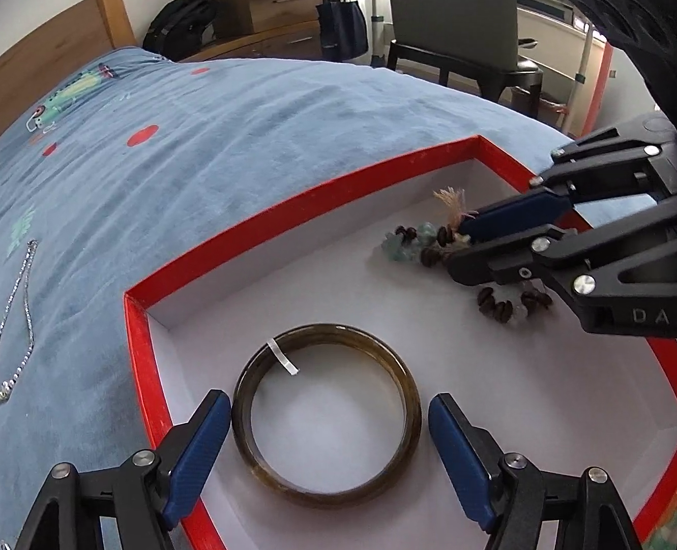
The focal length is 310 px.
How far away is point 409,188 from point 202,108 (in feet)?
0.942

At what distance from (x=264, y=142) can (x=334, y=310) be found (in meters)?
0.161

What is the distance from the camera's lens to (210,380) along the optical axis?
123mm

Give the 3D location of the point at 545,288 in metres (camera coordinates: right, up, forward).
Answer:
(0.108, -0.004, 0.139)

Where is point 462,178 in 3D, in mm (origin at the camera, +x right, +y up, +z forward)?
(73, 59, 170)

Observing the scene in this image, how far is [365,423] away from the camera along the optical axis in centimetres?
11.1

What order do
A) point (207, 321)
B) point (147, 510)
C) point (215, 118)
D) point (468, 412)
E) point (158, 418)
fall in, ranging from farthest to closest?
point (215, 118)
point (207, 321)
point (468, 412)
point (158, 418)
point (147, 510)

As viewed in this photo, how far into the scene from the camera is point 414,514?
0.090 m

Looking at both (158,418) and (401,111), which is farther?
(401,111)

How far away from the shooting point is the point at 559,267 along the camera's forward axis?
85mm

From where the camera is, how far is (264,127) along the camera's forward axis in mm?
243

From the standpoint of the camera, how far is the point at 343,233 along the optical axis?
158 mm

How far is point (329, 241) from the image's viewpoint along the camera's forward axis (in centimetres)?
15.7

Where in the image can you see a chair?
[454, 18]

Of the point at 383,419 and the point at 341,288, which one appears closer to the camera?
the point at 383,419

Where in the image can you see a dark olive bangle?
[322,495]

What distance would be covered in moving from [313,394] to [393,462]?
0.139 feet

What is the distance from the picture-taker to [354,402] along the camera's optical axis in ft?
0.381

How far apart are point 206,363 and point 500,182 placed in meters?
0.182

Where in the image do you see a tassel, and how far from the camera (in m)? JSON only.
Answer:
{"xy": [453, 207], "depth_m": 0.148}

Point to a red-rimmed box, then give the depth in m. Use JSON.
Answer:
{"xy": [322, 195], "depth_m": 0.138}

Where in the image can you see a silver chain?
[12,322]
